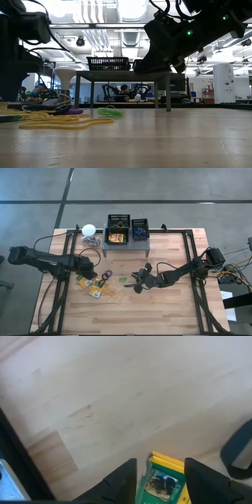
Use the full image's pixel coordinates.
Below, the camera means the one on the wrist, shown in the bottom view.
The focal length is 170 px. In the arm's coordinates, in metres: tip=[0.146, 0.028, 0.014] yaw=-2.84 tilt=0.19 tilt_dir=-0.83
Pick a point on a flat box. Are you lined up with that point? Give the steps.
Flat box: at (161, 496)
Spot straight below the gripper: (161, 453)
Error right in the picture: about 0.000 m
Error up in the picture: about -0.034 m
Picture right, in the arm's axes = (cos(yaw), sin(yaw)) = (cos(-2.84), sin(-2.84)) = (-0.955, -0.297)
Picture up, in the arm's axes = (-sin(yaw), cos(yaw)) = (0.297, -0.955)
Move = error right * picture right + error up * picture up = 0.000 * (-0.955, -0.297) + (-0.034) * (0.297, -0.955) = (-0.010, 0.032) m
New position = tip + move = (0.146, 0.028) + (-0.010, 0.032) = (0.136, 0.060) m
Distance to move = sqrt((-0.010)^2 + 0.032^2) = 0.034 m
Lined up (within 0.02 m)? 0.034 >= 0.02, so no
